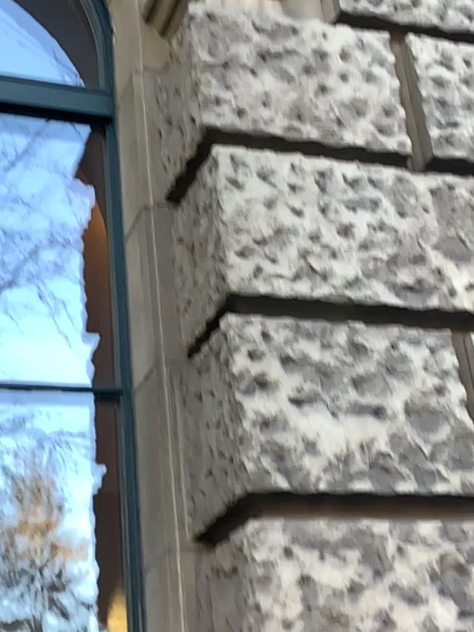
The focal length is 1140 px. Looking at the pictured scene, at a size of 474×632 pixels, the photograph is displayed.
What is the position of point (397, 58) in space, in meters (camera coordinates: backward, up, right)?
(-3.44, 0.78, 0.49)

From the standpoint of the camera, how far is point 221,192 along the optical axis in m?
2.97

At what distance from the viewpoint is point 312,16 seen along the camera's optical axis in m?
3.43

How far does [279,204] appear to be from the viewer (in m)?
2.99

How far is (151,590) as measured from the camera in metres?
2.89

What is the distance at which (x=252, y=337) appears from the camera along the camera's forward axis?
9.09ft

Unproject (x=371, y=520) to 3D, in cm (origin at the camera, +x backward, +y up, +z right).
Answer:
(-267, -47, 31)

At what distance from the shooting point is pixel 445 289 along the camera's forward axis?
3.06m

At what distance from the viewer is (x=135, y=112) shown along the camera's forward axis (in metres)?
3.42

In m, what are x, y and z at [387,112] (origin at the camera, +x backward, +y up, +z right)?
(-3.30, 0.59, 0.44)

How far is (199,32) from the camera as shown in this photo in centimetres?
330

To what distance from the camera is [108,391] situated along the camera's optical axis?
10.9 feet
